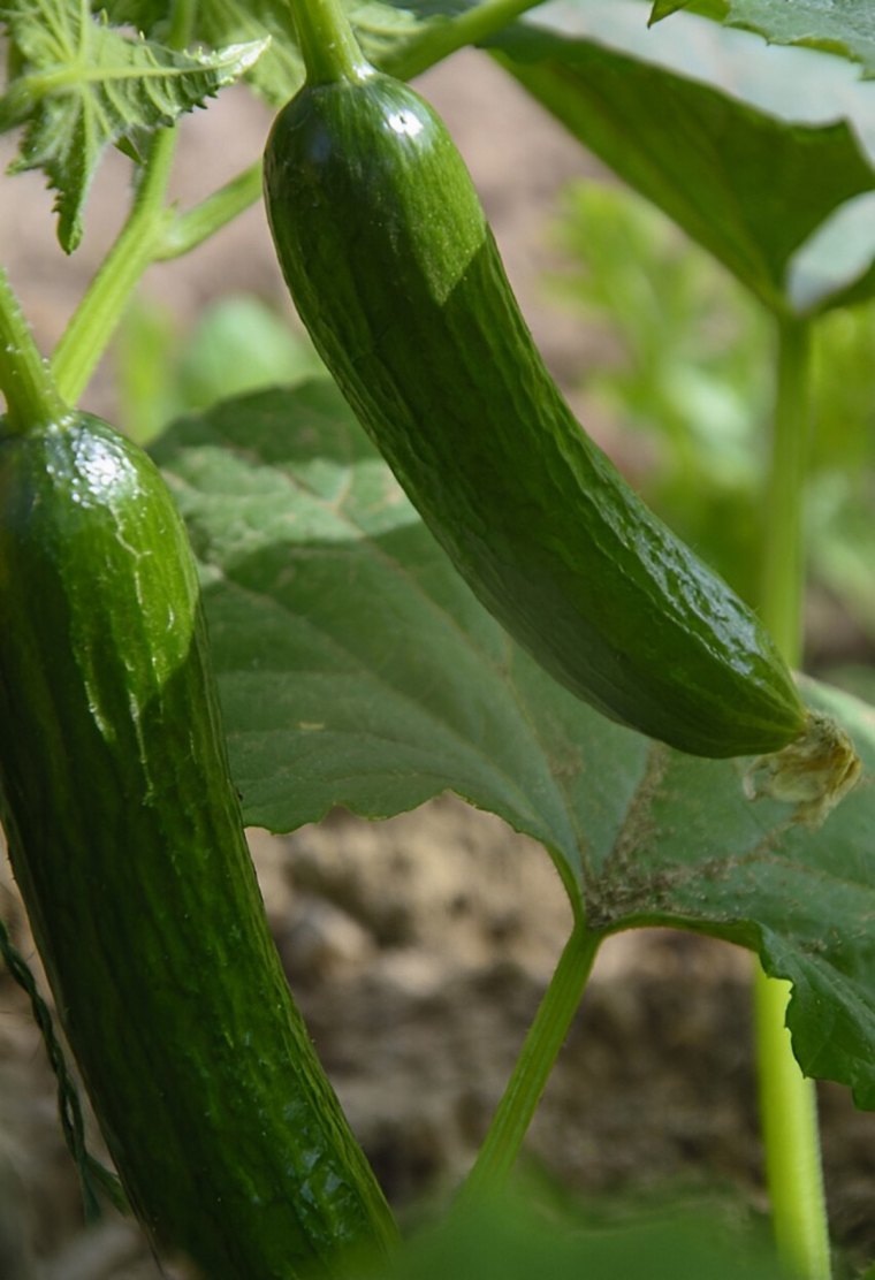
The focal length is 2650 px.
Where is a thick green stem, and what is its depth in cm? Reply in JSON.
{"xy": [533, 1066], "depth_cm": 51.0}
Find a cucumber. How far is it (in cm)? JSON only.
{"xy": [495, 420], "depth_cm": 46.6}
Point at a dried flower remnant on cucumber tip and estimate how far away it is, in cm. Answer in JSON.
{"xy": [808, 770], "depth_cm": 50.2}
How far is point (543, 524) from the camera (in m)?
0.471
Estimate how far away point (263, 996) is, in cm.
46.6
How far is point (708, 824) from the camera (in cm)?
56.4
